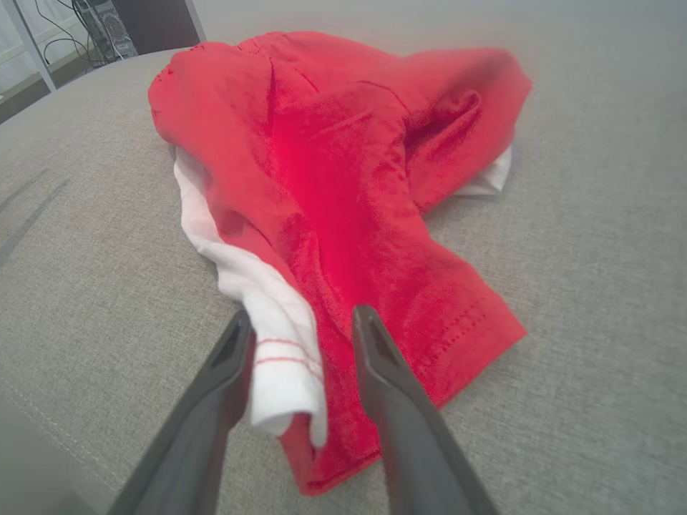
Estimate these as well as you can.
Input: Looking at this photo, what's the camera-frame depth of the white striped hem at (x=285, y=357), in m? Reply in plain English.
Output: The camera is separated from the white striped hem at (x=285, y=357) by 0.093 meters.
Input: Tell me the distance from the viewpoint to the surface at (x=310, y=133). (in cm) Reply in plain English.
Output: The surface at (x=310, y=133) has a depth from the camera of 18.5 centimeters.
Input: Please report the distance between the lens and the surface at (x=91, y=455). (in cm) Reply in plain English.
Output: Looking through the camera, the surface at (x=91, y=455) is about 14.0 centimeters away.
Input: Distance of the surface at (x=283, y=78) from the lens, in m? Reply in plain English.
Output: In camera coordinates, the surface at (x=283, y=78) has a depth of 0.233 meters.
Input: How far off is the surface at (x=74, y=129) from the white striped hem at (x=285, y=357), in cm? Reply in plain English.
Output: In the real scene, the white striped hem at (x=285, y=357) and the surface at (x=74, y=129) are separated by 39.8 centimeters, point to point.
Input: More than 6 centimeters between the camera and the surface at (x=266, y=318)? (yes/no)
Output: Yes
